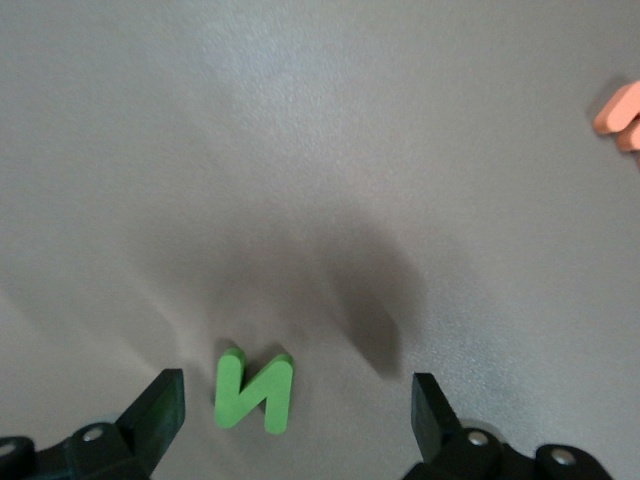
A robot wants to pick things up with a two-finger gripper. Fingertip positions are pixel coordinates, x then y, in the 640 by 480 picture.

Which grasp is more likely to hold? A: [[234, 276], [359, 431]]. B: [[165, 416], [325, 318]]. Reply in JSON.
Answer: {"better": "B", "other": "slips"}

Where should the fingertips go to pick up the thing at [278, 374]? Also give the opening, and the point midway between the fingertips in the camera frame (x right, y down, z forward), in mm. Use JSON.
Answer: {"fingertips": [[193, 381], [317, 392]], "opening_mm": 53, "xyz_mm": [-29, 61, 164]}

